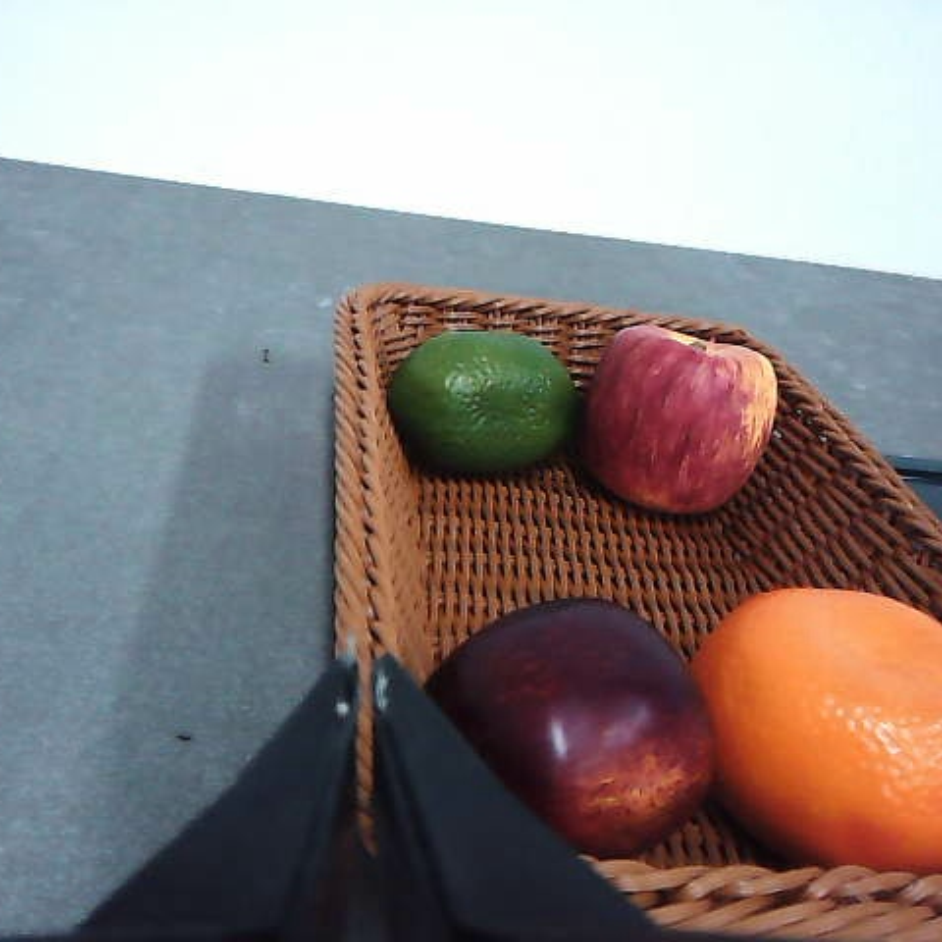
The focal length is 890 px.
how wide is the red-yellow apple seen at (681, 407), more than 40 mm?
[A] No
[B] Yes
B

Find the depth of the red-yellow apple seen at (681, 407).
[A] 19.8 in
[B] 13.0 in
B

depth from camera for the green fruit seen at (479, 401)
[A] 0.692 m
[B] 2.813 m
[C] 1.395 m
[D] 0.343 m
D

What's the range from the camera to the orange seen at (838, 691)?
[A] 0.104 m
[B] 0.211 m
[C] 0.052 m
B

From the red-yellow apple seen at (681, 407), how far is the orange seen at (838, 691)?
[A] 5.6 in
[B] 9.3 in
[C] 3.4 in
A

